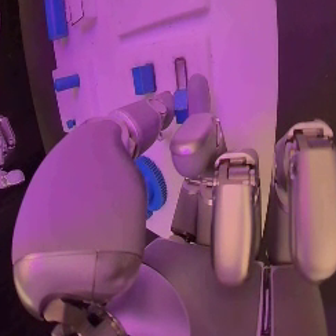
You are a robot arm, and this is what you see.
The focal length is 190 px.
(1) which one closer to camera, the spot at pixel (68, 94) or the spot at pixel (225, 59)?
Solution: the spot at pixel (225, 59)
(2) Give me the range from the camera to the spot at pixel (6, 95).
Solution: 0.738 m
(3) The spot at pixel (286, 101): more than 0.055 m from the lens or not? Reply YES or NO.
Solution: YES
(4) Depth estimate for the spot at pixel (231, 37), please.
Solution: 0.121 m
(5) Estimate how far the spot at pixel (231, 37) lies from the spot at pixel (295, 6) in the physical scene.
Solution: 0.051 m
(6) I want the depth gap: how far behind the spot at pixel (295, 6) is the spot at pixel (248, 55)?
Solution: 0.032 m
